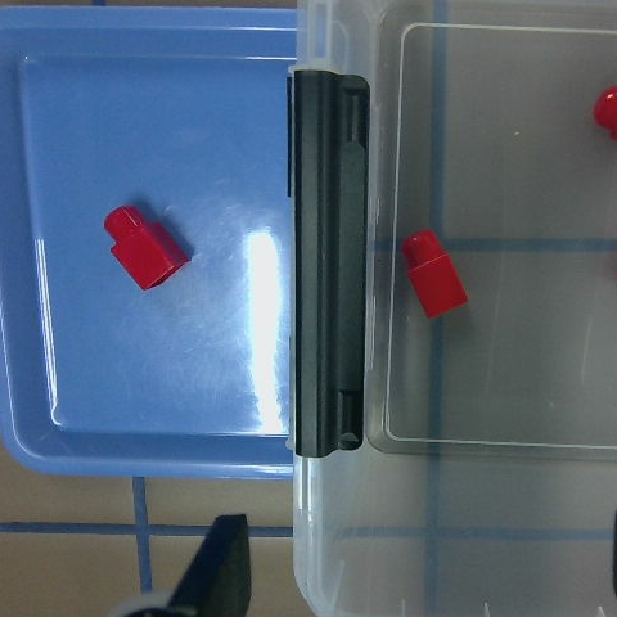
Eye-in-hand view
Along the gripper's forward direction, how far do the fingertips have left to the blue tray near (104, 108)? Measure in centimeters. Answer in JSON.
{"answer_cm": 28.5}
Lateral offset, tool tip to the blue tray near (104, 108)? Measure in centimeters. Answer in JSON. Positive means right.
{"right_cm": -21.3}
